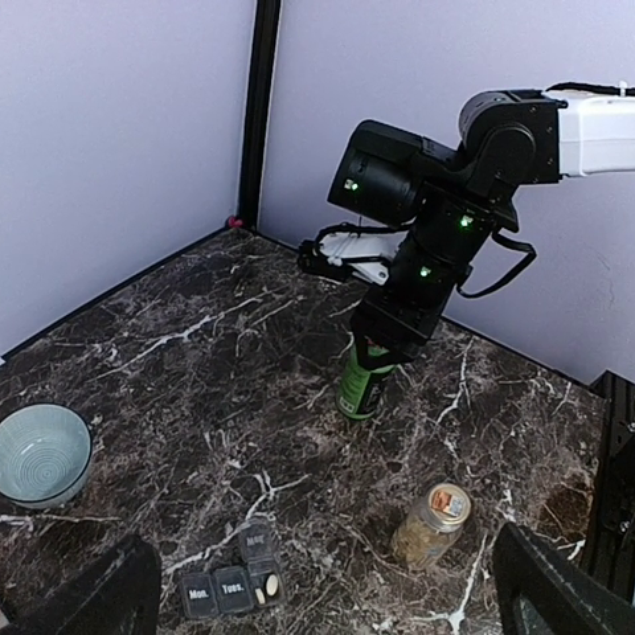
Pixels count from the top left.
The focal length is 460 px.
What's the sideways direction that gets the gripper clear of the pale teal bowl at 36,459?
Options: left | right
right
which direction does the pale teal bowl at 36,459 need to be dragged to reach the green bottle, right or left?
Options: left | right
right
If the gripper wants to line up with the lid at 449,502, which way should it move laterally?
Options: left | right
right
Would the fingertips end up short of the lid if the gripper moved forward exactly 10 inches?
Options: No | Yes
No
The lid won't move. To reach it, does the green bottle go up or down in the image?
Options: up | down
down
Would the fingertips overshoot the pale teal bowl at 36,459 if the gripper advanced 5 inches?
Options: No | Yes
No
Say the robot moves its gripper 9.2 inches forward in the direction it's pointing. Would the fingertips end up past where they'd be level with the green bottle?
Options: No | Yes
No
